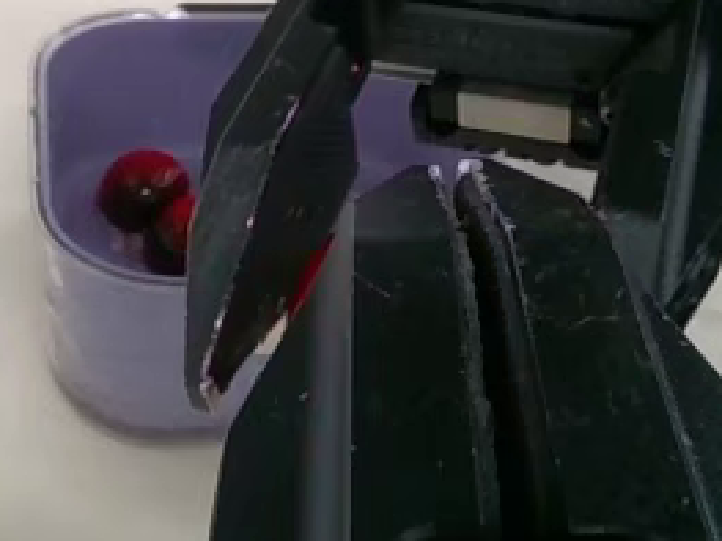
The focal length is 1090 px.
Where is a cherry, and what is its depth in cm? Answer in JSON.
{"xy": [144, 179], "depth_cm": 36.9}
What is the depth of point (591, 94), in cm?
16.4
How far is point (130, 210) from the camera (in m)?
0.37
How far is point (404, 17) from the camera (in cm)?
16.9
